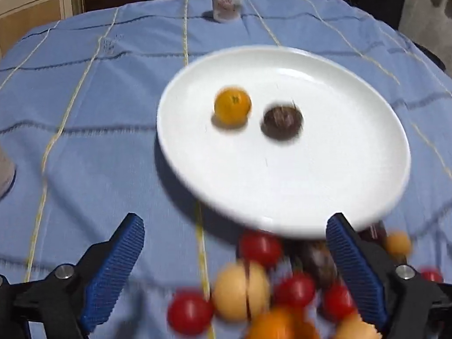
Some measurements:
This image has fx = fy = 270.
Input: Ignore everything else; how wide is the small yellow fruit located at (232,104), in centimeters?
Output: I'd estimate 3.6 cm.
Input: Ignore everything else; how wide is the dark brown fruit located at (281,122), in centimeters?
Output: I'd estimate 4.0 cm.
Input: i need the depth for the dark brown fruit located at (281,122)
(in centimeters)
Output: Looks like 25.8 cm.
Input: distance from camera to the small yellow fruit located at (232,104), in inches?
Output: 10.2 in or so.
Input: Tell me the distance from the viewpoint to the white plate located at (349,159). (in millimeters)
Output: I'd say 258 mm.
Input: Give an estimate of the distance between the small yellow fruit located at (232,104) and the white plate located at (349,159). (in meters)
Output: I'd say 0.131 m.
